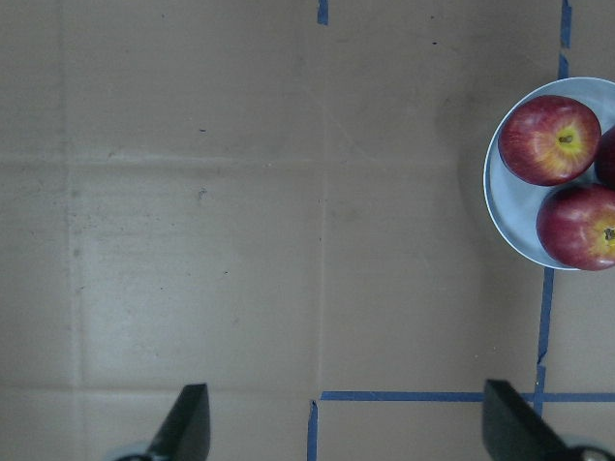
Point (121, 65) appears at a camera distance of 430mm.
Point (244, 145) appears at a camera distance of 440mm.
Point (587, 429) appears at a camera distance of 472mm.
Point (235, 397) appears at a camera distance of 467mm.
